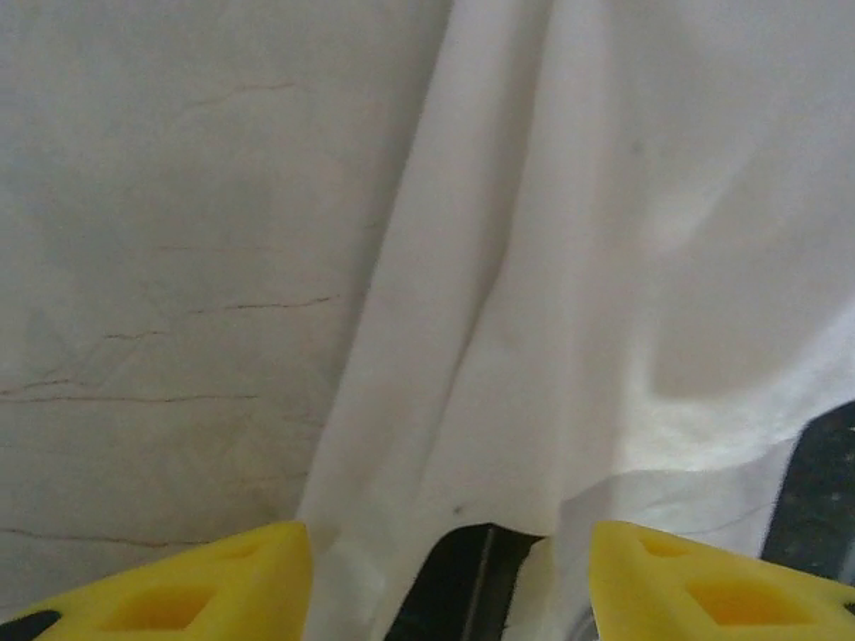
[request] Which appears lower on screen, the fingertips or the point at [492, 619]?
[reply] The point at [492, 619].
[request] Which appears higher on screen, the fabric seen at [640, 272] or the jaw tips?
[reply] The fabric seen at [640, 272].
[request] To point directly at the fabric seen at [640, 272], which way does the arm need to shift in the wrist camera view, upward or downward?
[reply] Up.
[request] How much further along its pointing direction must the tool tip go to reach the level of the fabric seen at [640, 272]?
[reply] Approximately 46 mm.
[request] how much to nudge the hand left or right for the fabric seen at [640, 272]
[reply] 41 mm right.
